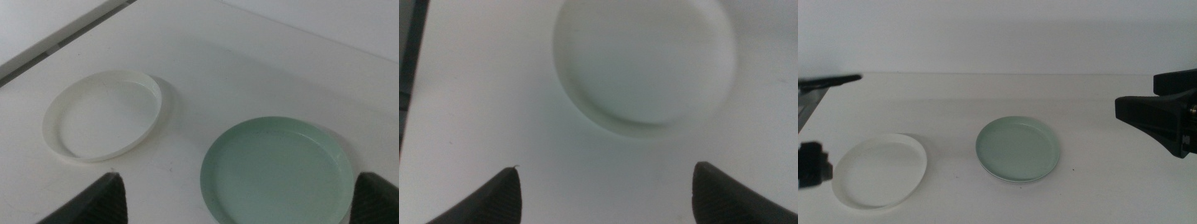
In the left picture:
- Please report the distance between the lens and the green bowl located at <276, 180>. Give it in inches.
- 18.7 in.
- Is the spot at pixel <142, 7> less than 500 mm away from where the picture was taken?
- No.
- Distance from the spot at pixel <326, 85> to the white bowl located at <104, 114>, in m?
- 0.356 m.
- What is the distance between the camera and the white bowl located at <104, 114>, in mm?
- 606 mm.
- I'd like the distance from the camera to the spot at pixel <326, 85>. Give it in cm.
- 57.5 cm.
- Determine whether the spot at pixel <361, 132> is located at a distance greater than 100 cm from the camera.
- No.
